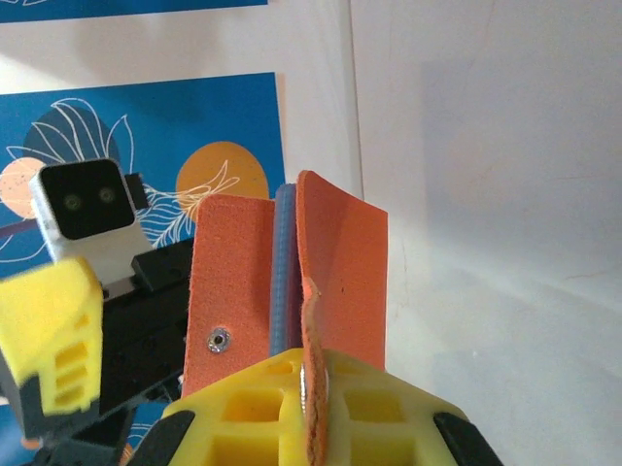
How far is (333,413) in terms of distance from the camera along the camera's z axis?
2.54 inches

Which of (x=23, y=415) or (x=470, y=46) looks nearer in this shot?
(x=23, y=415)

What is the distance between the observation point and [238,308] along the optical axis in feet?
0.433

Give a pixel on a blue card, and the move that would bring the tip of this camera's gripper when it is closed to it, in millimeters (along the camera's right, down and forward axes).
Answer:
(283,282), offset (-9, -19, 23)

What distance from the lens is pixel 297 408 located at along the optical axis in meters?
0.066

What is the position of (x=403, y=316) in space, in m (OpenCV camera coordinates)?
(0.118, 0.104, 0.474)

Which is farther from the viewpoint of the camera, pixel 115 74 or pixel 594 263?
pixel 115 74

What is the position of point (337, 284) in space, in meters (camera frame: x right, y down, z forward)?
(0.010, 0.017, 0.128)

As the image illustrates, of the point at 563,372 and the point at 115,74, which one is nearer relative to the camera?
the point at 563,372

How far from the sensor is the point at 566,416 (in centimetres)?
19.5

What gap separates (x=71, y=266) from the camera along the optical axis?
11.9 centimetres

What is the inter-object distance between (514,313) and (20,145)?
2.442 ft

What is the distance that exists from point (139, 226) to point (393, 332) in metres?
0.410

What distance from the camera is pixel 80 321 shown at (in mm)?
119

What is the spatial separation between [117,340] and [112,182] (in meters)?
0.090

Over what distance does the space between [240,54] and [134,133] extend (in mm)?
221

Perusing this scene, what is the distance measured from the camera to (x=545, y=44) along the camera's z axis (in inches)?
7.17

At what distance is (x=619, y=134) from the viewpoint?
148mm
